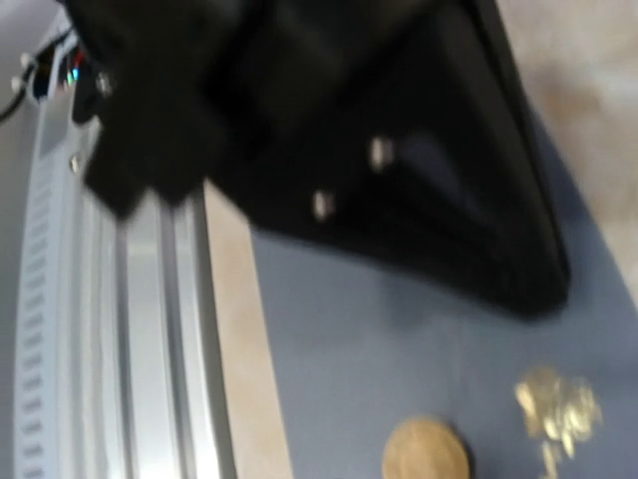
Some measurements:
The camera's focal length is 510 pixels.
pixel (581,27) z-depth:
6.0 inches
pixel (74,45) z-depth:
13.4 inches
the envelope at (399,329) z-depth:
5.9 inches
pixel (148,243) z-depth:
8.6 inches
